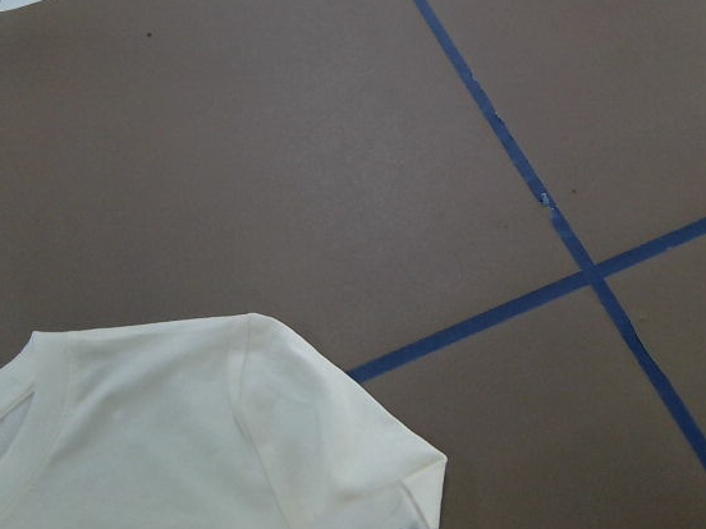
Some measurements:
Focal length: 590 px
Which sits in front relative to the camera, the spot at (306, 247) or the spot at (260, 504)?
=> the spot at (260, 504)
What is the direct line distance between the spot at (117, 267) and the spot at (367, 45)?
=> ~25.0 centimeters
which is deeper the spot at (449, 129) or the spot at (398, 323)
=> the spot at (449, 129)
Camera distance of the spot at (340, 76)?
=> ~45.1 centimeters
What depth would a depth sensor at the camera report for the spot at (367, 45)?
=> ~46.2 centimeters
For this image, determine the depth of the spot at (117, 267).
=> ~39.6 centimeters
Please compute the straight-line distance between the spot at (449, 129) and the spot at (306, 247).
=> ~13.6 centimeters
